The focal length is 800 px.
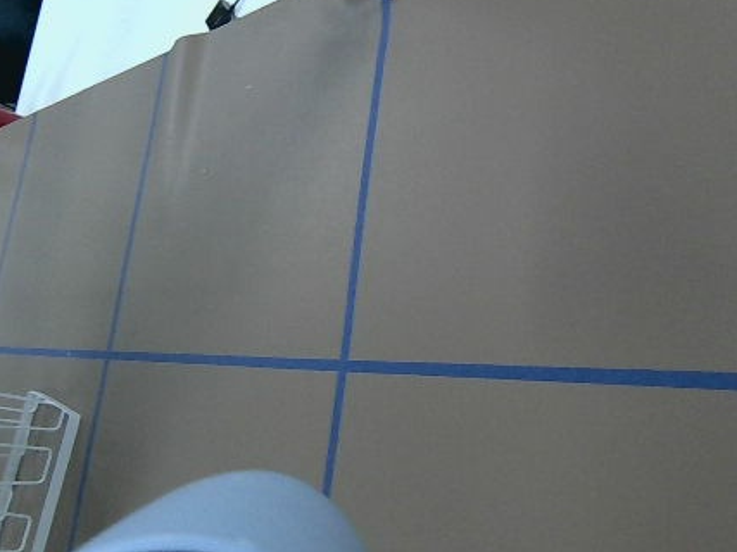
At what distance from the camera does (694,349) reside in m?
0.473

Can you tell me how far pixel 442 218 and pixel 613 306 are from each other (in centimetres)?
16.7

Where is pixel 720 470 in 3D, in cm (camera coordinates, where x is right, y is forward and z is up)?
(19.2, 44.6, -10.6)

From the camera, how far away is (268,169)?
32.33 inches

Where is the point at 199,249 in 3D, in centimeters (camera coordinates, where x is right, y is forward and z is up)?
(-18.7, 87.5, 3.0)

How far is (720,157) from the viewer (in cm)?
49.1

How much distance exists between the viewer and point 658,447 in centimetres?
47.2

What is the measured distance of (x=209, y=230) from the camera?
0.870 metres

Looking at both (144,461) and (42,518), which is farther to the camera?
(42,518)

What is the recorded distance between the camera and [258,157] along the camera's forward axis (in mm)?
840

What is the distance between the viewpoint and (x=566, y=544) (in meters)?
0.495

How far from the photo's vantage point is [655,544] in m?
0.460

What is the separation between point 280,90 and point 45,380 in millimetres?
536

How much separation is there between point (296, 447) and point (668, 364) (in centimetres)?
33.1

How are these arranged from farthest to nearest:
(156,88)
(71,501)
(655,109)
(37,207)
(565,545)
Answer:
(37,207)
(156,88)
(71,501)
(655,109)
(565,545)

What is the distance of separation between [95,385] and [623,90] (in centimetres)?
70.9

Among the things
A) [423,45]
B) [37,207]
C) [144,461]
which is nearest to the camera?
[423,45]

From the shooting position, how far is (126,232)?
3.307 ft

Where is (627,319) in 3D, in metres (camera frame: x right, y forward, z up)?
(0.161, 0.506, -0.027)

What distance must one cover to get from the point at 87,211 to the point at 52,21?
0.805m

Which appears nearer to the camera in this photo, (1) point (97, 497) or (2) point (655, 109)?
(2) point (655, 109)

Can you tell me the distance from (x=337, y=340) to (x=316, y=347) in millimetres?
26
